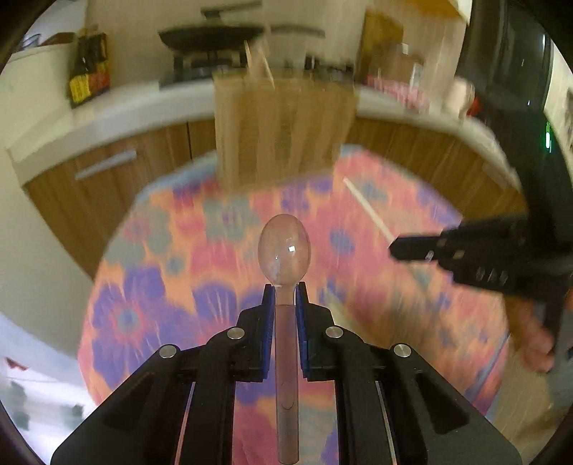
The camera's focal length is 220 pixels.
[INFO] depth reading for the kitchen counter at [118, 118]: 24 centimetres
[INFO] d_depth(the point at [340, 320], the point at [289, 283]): 5 centimetres
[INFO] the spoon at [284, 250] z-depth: 15 centimetres
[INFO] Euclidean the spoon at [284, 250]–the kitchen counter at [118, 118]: 36 centimetres
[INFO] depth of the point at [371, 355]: 6 centimetres
